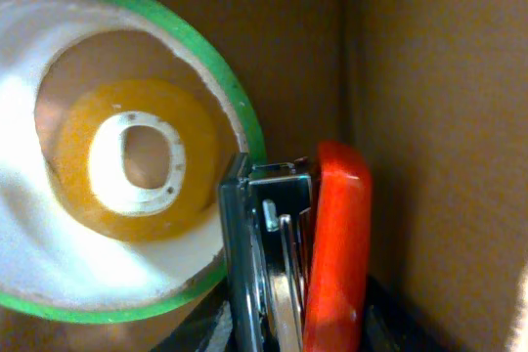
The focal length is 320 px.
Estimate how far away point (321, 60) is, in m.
0.125
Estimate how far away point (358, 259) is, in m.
0.070
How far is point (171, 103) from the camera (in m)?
0.113
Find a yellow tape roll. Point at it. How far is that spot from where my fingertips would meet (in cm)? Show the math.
Where the fingertips would meet: at (300, 289), depth: about 9.5 cm
Yellow tape roll: at (152, 97), depth: about 11.2 cm
Forward = object depth - fingertip depth = 11.2 - 9.5 = 1.7 cm
Right of the fingertips: about -5.3 cm
Down from the fingertips: about -6.2 cm
Distance = sqrt(forward^2 + right^2 + down^2) = sqrt(1.7^2 + (-5.3)^2 + (-6.2)^2) = 8.3 cm
